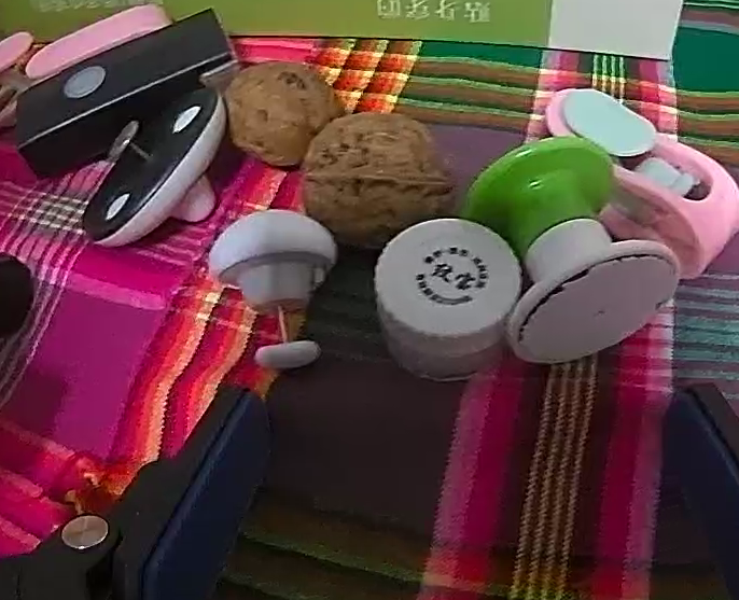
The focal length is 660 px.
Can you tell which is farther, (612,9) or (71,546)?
(612,9)

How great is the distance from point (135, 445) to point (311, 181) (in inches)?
2.58

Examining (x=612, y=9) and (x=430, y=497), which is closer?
(x=430, y=497)

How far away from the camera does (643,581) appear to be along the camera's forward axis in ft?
0.331

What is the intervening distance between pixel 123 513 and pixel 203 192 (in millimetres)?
90

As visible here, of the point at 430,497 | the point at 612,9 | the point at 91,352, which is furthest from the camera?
the point at 612,9

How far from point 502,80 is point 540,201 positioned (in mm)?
70

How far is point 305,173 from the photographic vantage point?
13.6 cm

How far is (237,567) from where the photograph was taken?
0.112 metres

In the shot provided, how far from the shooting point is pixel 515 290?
0.116 meters

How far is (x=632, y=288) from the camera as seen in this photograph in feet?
0.354

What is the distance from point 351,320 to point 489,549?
0.055m

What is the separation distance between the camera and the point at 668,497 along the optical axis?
108mm

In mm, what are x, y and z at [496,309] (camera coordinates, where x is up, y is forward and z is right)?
(-2, 114, 22)

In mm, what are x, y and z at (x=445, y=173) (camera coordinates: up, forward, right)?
(25, 131, 15)

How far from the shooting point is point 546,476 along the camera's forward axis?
11.5cm

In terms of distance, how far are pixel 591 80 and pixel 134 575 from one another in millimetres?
163

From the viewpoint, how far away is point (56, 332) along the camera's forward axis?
14.5cm

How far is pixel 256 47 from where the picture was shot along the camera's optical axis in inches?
7.68

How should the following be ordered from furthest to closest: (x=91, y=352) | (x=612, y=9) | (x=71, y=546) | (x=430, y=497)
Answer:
(x=612, y=9) → (x=91, y=352) → (x=430, y=497) → (x=71, y=546)

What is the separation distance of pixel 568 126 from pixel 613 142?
0.011 metres

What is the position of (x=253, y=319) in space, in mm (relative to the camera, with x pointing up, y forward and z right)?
(-4, 141, -25)

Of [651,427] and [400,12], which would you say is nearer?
[651,427]
